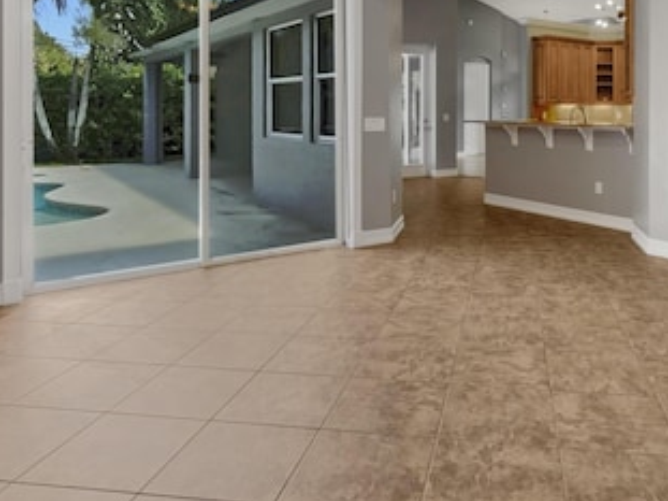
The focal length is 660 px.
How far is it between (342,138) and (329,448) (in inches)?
150

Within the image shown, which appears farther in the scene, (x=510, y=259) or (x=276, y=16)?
(x=276, y=16)

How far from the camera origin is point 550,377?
2930mm

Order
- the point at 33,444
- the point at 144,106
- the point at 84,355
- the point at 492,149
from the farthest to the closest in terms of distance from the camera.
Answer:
the point at 492,149
the point at 144,106
the point at 84,355
the point at 33,444

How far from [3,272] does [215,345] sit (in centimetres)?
172

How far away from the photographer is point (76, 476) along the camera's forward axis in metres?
2.36

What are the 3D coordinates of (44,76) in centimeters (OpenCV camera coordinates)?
(-185, -116, 463)

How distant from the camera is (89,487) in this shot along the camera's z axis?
2.29 metres

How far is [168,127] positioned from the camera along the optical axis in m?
5.26

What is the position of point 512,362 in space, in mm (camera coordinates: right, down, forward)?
(863, 526, 3137)

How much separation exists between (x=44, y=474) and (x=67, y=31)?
328cm

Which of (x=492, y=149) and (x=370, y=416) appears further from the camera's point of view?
(x=492, y=149)

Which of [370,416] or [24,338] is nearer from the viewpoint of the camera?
[370,416]

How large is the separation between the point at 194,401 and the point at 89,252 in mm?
2886

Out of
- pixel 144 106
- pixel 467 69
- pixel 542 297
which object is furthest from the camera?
pixel 467 69

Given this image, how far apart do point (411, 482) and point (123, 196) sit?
153 inches

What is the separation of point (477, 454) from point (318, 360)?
1141 mm

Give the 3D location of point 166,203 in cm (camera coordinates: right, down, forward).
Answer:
(-128, -40, 554)

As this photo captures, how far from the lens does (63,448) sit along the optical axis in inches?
101

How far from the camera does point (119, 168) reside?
5137 mm

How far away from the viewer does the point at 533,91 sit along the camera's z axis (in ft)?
36.7

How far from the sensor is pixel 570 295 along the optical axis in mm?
4199

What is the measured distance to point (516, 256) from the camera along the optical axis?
5.36 meters
